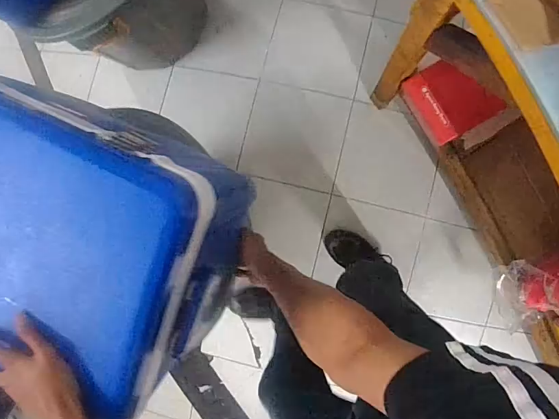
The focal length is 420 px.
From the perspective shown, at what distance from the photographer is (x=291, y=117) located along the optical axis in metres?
1.28

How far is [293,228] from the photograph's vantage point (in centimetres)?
126.6

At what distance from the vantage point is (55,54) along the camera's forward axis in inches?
51.76

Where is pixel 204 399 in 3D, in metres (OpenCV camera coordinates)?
(-0.270, 0.651, 1.335)

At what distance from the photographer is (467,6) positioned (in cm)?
48.5

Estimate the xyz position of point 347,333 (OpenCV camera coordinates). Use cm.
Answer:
(6.5, 12.2, 39.9)

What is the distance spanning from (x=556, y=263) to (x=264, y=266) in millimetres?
855

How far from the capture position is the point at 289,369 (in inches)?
27.39

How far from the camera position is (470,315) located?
3.997 ft

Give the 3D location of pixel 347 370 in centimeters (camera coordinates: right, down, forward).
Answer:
(6.4, 15.5, 38.2)

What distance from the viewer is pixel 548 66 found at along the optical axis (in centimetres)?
44.6

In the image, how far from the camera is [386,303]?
26.31 inches

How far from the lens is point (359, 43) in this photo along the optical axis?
4.111ft

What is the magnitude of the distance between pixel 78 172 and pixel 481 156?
38.94 inches
